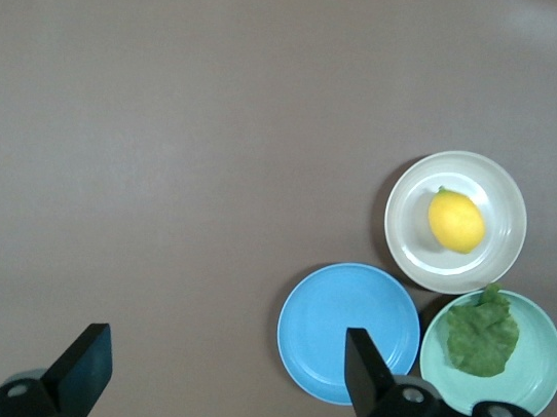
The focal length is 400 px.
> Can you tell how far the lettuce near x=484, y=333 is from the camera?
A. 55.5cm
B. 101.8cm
A
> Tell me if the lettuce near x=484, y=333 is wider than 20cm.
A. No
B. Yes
A
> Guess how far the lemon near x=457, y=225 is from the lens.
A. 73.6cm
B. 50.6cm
B
